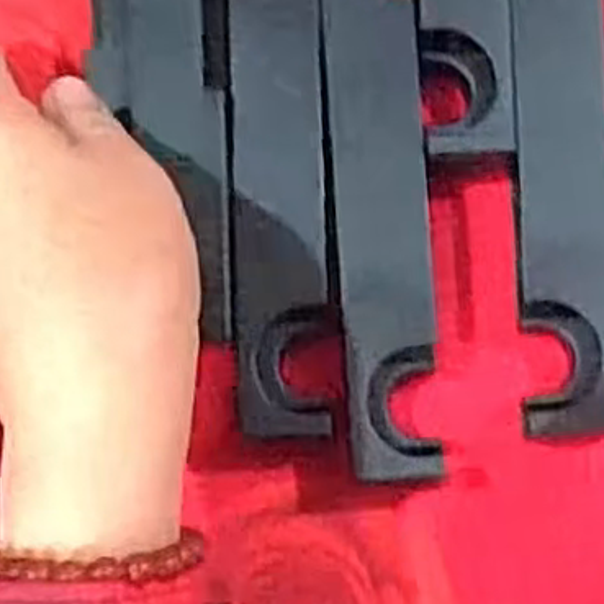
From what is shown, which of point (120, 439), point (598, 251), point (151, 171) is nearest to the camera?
point (120, 439)

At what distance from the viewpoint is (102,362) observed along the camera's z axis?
286 mm

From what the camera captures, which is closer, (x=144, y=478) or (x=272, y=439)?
(x=144, y=478)

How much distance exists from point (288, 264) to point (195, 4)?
0.289 ft

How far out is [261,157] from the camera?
0.377 meters

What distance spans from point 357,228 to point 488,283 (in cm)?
5.0

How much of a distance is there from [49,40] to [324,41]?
10.4 cm

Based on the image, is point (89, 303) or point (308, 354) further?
point (308, 354)

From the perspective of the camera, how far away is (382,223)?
1.214 ft

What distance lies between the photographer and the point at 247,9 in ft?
1.278

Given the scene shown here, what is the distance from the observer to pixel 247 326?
0.371 metres

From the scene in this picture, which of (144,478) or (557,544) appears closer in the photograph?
(144,478)

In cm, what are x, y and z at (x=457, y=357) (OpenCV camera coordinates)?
(5.1, 1.8, 38.2)

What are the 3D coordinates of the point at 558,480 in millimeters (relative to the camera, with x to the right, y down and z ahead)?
(83, 57, 370)

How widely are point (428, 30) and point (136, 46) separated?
0.094m

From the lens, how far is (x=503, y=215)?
0.387 meters

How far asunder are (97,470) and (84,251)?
0.055m

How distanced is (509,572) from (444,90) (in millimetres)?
158

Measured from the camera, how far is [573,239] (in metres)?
0.367

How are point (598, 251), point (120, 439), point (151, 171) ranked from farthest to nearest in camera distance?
1. point (598, 251)
2. point (151, 171)
3. point (120, 439)

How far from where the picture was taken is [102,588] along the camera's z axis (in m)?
0.266

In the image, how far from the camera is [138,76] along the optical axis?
0.385m

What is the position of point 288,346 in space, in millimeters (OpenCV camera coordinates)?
(-4, 14, 373)
